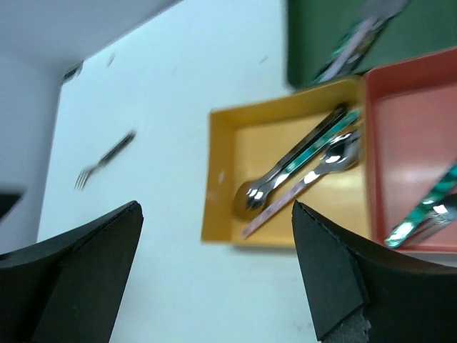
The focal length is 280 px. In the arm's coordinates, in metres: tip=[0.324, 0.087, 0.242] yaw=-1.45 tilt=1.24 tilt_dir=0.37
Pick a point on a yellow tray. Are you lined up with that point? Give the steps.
Yellow tray: pixel (251, 136)
Where the gripper would land, going straight down: (335, 232)
Gap right in the image ≈ -0.108 m
Gap up in the image ≈ 0.148 m
Image right, in the arm's axes = (cos(yaw), sin(yaw)) = (cos(-1.45), sin(-1.45)) = (0.121, -0.993)
Image up, in the arm's axes = (-sin(yaw), cos(yaw)) = (0.993, 0.121)
Move = gap right × image right + gap up × image up = -0.108 × (0.121, -0.993) + 0.148 × (0.993, 0.121) = (0.134, 0.125) m
Goal = tip + move = (0.324, 0.087) + (0.134, 0.125) = (0.458, 0.212) m
Length of the move = √(0.134² + 0.125²) = 0.183 m
Lined up (within 0.02 m)? 0.183 ≥ 0.02, so no
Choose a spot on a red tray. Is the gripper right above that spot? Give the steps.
Red tray: pixel (411, 94)
Where the gripper would land, going straight down: (335, 232)
Gap right in the image ≈ 0.100 m
Gap up in the image ≈ 0.149 m
Image right, in the arm's axes = (cos(yaw), sin(yaw)) = (cos(-1.45), sin(-1.45)) = (0.121, -0.993)
Image up, in the arm's axes = (-sin(yaw), cos(yaw)) = (0.993, 0.121)
Move = gap right × image right + gap up × image up = 0.100 × (0.121, -0.993) + 0.149 × (0.993, 0.121) = (0.160, -0.081) m
Goal = tip + move = (0.324, 0.087) + (0.160, -0.081) = (0.484, 0.006) m
Length of the move = √(0.160² + (-0.081)²) = 0.179 m
Lined up (within 0.02 m)? 0.179 ≥ 0.02, so no
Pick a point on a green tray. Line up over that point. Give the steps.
Green tray: pixel (424, 28)
Where the gripper would land, going straight down: (335, 232)
Gap right in the image ≈ 0.123 m
Gap up in the image ≈ 0.226 m
Image right, in the arm's axes = (cos(yaw), sin(yaw)) = (cos(-1.45), sin(-1.45)) = (0.121, -0.993)
Image up, in the arm's axes = (-sin(yaw), cos(yaw)) = (0.993, 0.121)
Move = gap right × image right + gap up × image up = 0.123 × (0.121, -0.993) + 0.226 × (0.993, 0.121) = (0.239, -0.095) m
Goal = tip + move = (0.324, 0.087) + (0.239, -0.095) = (0.563, -0.008) m
Length of the move = √(0.239² + (-0.095)²) = 0.257 m
Lined up before the move (within 0.02 m)? 0.257 ≥ 0.02, so no
